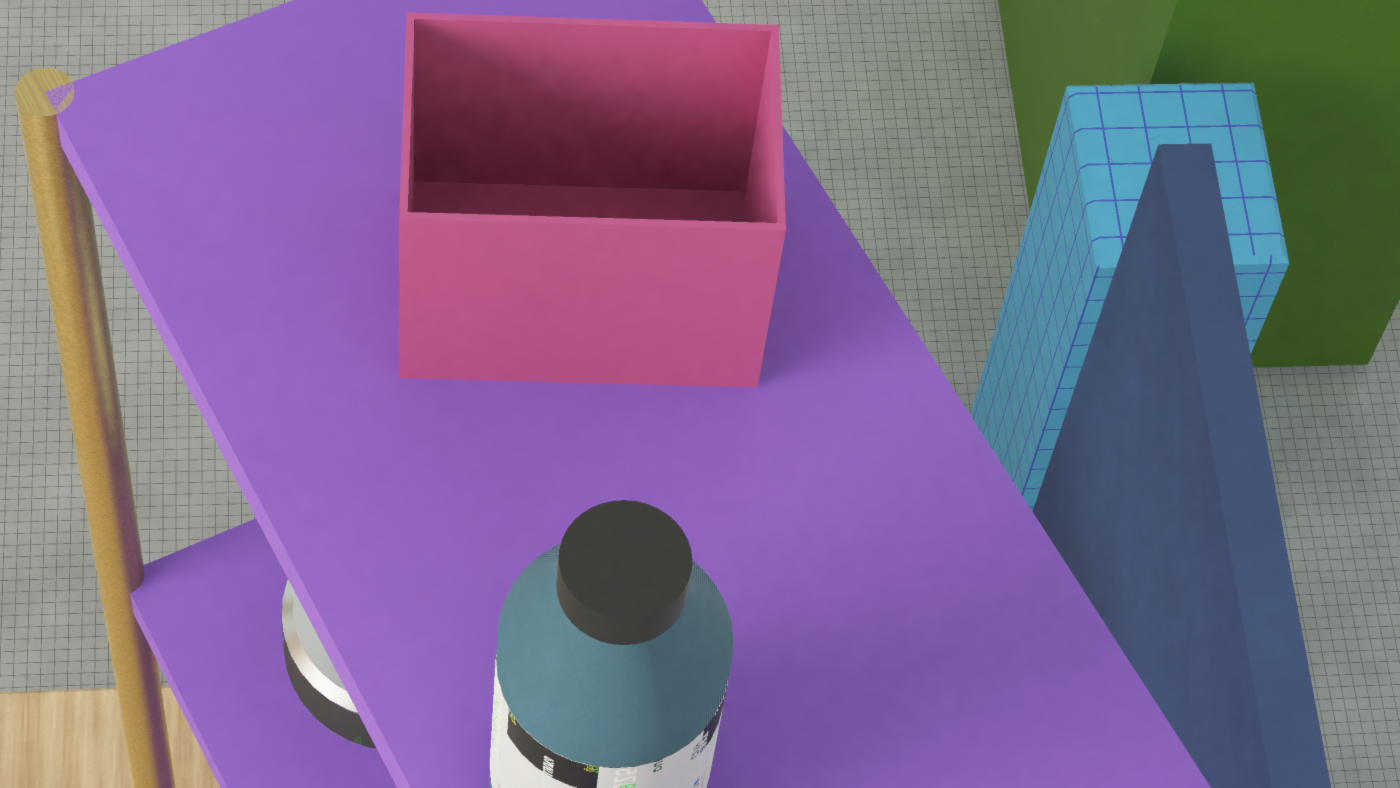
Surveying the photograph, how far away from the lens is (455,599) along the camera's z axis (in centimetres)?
87.8

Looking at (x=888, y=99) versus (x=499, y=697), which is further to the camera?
(x=888, y=99)

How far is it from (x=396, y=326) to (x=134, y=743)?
1.475 ft

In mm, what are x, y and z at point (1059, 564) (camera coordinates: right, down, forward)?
(97, 46, 898)

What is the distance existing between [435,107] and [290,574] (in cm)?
13.3

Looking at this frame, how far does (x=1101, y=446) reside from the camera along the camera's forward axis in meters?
1.334

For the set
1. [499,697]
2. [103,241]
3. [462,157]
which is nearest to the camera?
[499,697]

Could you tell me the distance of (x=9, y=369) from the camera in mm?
2432

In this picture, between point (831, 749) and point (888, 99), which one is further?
point (888, 99)

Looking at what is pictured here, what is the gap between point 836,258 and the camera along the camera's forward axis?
0.942 meters

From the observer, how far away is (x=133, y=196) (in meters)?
0.934

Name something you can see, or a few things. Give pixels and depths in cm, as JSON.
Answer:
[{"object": "bin", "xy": [589, 157], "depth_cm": 93.2}]

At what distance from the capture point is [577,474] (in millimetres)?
900

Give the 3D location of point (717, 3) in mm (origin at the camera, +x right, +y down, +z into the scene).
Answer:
(14, -311, 2651)

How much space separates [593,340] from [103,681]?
4.869 ft

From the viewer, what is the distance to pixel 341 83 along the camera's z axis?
959mm

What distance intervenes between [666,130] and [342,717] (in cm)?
32.6

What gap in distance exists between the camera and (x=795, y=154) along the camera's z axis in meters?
0.959
